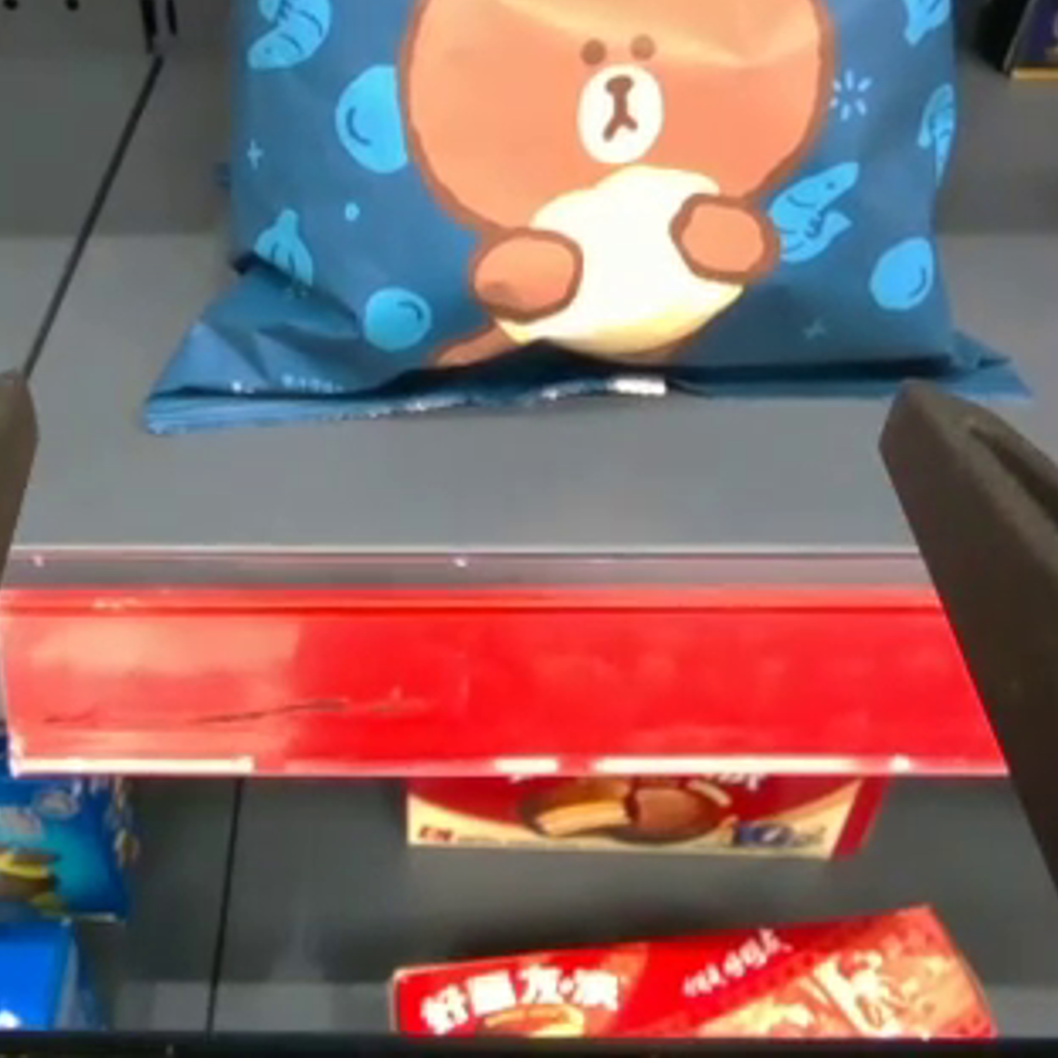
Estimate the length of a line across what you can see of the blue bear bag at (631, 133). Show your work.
Physical span ≈ 15.8 cm
Endpoints: (235, 133), (951, 133)
Apparent span = 951 − 235 = 716 px
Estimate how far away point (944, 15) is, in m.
0.235
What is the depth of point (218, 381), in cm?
26.2
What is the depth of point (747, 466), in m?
0.250
